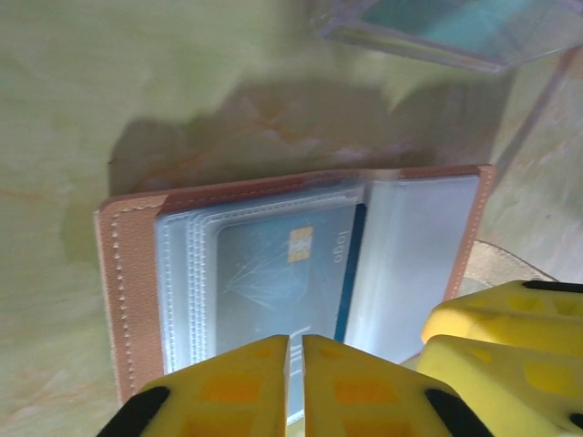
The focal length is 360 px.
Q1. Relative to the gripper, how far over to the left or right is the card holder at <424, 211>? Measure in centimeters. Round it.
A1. Right 5 centimeters

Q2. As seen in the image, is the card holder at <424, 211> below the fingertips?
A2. No

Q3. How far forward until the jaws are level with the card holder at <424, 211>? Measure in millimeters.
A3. 56 millimeters

